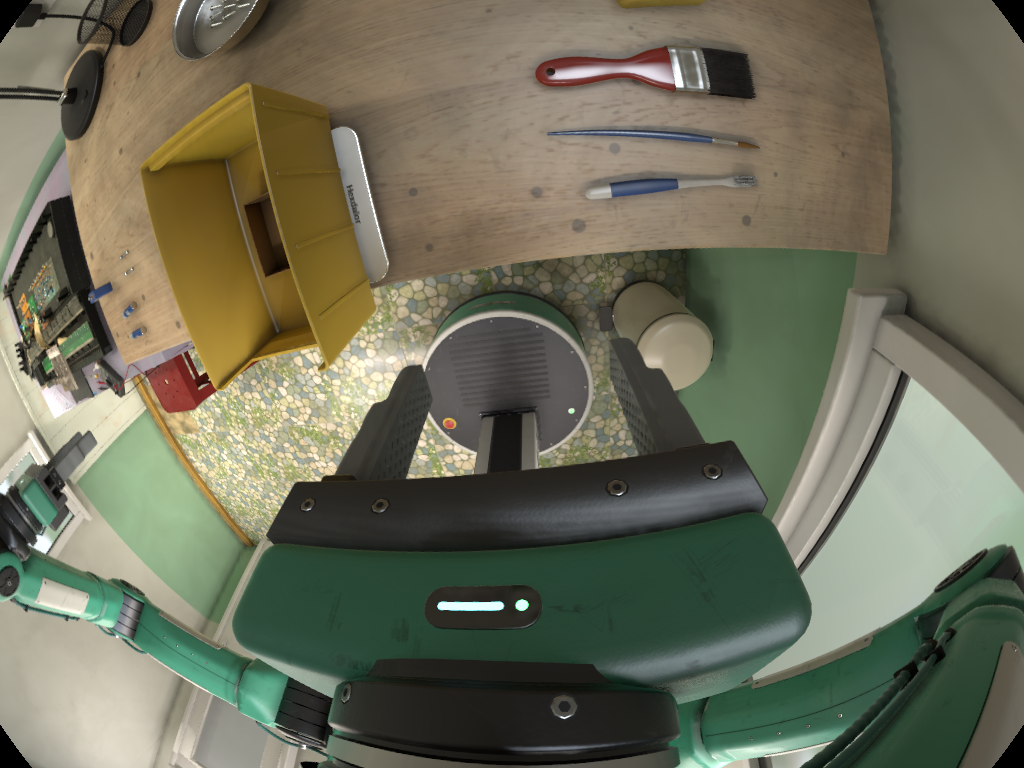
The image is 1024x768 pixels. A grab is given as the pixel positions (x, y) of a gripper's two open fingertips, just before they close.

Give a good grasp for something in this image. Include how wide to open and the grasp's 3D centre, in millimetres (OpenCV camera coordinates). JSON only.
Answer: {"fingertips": [[671, 166], [675, 200]], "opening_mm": 35, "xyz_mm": [159, -198, 305]}

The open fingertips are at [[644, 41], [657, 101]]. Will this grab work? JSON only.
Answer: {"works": true}

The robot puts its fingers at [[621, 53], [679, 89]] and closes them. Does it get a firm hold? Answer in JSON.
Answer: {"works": false, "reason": "finger_hits_object"}

